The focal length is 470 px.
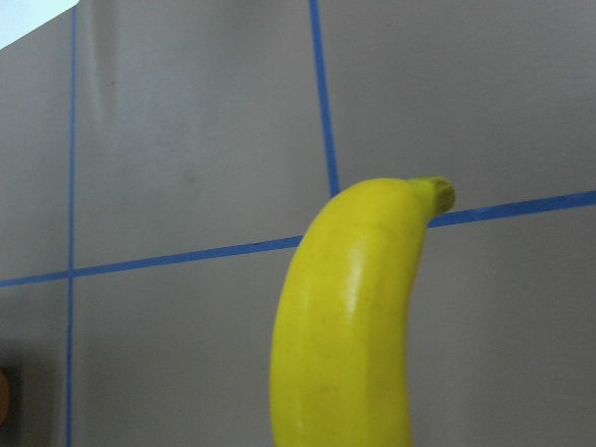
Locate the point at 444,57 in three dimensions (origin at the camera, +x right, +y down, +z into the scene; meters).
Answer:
(0.129, -0.147, 0.412)

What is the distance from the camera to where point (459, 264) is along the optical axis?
382 millimetres

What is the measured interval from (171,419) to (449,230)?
0.377 m

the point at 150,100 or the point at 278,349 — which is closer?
the point at 278,349

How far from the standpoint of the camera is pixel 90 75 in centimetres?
72.8

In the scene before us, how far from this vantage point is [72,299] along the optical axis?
0.678 metres

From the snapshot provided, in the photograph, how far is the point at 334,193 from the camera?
458 mm

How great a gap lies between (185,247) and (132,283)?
0.336 ft

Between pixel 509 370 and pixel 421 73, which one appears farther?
pixel 421 73

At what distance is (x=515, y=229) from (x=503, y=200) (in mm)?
25

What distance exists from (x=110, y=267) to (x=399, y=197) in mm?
567

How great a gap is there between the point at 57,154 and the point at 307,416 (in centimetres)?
75.6

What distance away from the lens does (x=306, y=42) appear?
50.0cm

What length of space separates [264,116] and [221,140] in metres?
0.065

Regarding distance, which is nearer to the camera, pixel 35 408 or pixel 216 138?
pixel 216 138

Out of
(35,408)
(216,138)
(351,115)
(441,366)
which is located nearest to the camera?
(441,366)

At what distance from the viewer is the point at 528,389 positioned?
34.2 centimetres

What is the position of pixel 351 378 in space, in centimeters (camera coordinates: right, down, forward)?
(1.4, 3.9, 12.0)

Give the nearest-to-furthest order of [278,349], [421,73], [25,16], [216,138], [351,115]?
[278,349], [421,73], [351,115], [216,138], [25,16]

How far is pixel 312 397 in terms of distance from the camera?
0.121 metres

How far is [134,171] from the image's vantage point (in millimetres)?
638

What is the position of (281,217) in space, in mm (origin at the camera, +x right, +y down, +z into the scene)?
(-17, -6, 491)

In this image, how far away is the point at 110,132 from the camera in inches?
26.78
